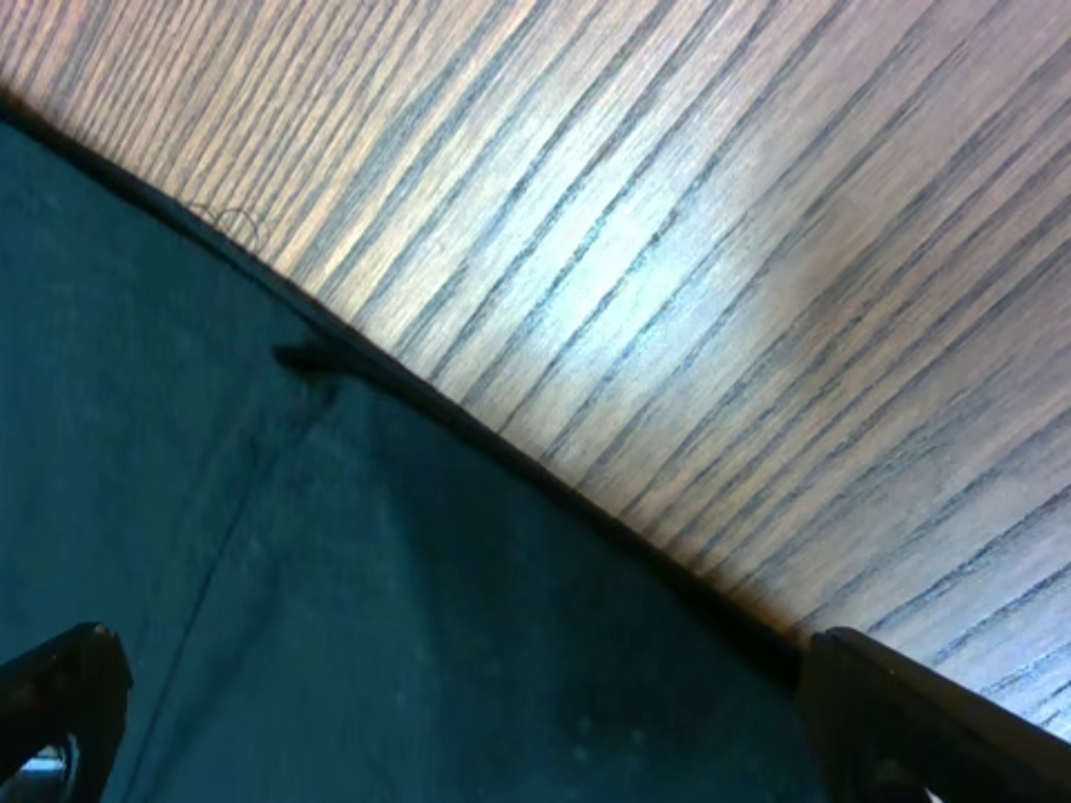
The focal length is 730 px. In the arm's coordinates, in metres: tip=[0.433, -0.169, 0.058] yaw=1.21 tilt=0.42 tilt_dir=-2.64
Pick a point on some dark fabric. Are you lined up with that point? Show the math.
Dark fabric: at (83, 433)
Spot straight below the gripper: (558, 519)
Offset right in the picture ≈ -0.130 m
Offset up in the picture ≈ 0.009 m
Picture right, in the arm's axes = (cos(yaw), sin(yaw)) = (cos(1.21), sin(1.21)) = (0.353, 0.936)
Picture up, in the arm's axes = (-sin(yaw), cos(yaw)) = (-0.936, 0.353)
Move = offset right × picture right + offset up × picture up = -0.130 × (0.353, 0.936) + 0.009 × (-0.936, 0.353) = (-0.054, -0.119) m
Target = tip + move = (0.433, -0.169) + (-0.054, -0.119) = (0.379, -0.288) m
Length of the move = √((-0.054)² + (-0.119)²) = 0.131 m
Lined up (within 0.02 m)? 0.131 ≥ 0.02, so no
